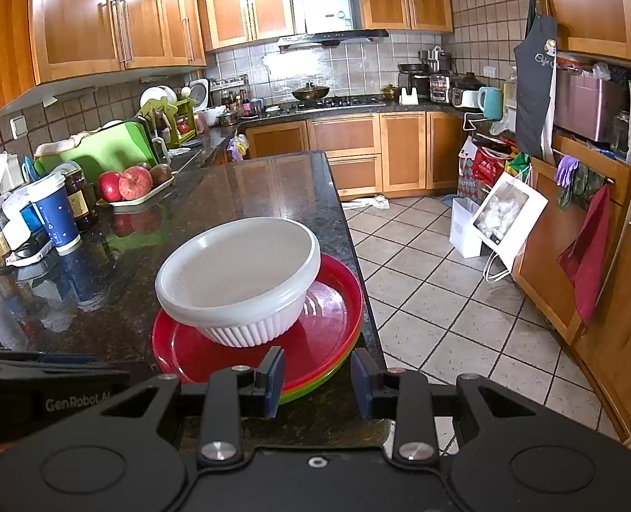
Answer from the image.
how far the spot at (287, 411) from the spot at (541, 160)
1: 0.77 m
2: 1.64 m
2

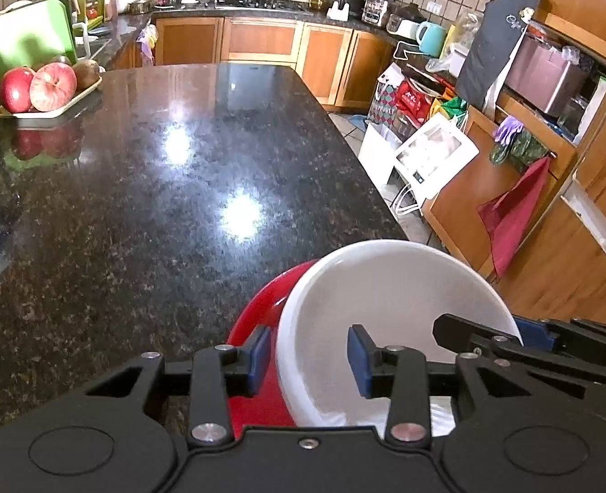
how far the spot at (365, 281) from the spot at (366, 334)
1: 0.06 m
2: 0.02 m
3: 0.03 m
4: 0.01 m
1

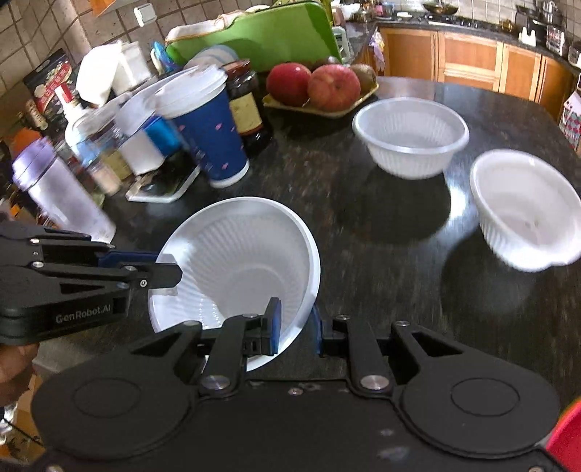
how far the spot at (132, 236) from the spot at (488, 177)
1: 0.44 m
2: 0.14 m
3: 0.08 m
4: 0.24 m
1

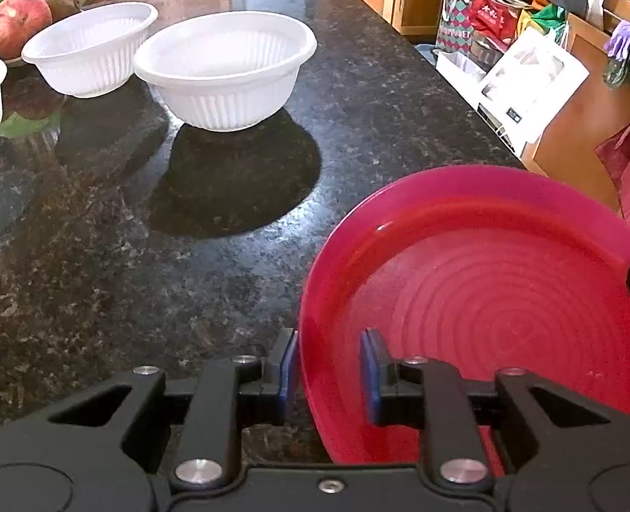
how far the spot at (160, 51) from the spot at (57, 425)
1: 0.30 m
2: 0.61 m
1

